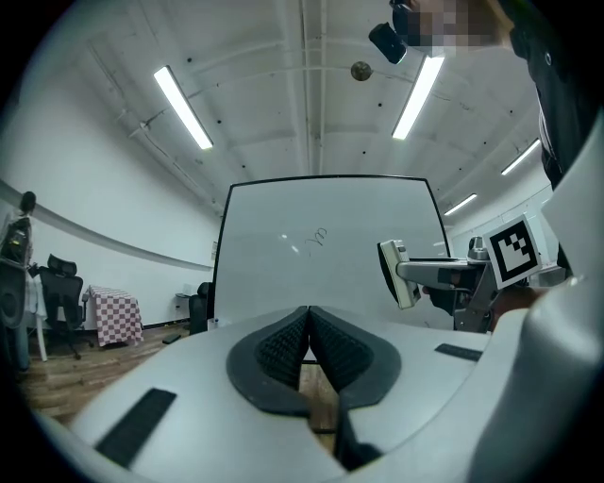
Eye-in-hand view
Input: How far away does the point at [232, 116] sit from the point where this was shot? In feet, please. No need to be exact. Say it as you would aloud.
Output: Six feet
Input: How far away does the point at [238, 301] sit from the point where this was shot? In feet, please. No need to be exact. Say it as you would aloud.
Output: Two feet
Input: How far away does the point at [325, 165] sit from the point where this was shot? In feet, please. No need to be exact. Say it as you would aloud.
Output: Ten feet
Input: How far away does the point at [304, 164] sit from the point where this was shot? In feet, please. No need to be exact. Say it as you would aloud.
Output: Nine feet
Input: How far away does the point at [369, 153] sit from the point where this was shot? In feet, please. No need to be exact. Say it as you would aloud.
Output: Nine feet
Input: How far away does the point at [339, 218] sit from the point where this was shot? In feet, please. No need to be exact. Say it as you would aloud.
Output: Two feet
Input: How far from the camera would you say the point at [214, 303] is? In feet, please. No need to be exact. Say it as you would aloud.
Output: Two feet
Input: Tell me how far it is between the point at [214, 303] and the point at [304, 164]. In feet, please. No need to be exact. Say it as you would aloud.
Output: Ten feet
